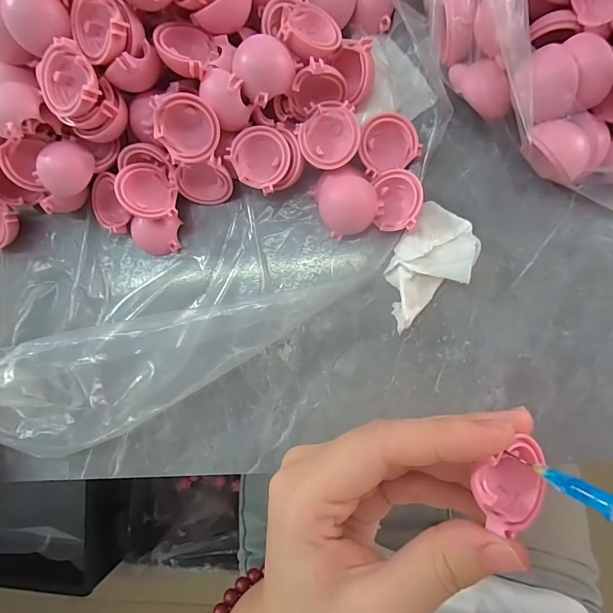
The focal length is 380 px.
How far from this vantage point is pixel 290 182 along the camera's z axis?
0.640 feet

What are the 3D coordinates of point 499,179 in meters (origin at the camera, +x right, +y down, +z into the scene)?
(0.099, -0.065, 0.195)

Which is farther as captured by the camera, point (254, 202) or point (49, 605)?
point (49, 605)

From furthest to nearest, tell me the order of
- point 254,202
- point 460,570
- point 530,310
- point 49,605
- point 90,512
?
point 49,605 > point 90,512 > point 254,202 > point 530,310 > point 460,570

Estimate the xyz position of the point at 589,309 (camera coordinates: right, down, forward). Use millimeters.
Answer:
(138, 1, 187)

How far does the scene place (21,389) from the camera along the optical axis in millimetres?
186

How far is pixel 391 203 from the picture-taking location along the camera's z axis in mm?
196

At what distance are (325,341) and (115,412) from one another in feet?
0.376

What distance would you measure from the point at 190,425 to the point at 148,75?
0.180 meters

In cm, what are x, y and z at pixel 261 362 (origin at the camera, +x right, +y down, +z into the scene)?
(-2.4, 3.1, 20.7)

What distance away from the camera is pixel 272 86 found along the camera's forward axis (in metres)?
0.175

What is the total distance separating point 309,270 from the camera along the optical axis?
205 millimetres

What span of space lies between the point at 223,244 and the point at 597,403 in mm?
206

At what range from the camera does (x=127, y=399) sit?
0.658 ft

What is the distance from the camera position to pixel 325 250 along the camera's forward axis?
8.08 inches

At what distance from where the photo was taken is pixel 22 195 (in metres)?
0.211

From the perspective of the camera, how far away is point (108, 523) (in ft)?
2.657

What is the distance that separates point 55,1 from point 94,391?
181 millimetres

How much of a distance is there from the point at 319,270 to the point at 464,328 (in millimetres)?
80

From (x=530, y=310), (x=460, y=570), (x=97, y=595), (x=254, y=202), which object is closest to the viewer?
(x=460, y=570)

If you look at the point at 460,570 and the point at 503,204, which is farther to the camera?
the point at 503,204

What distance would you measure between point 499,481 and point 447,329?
0.258ft

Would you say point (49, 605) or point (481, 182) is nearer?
point (481, 182)
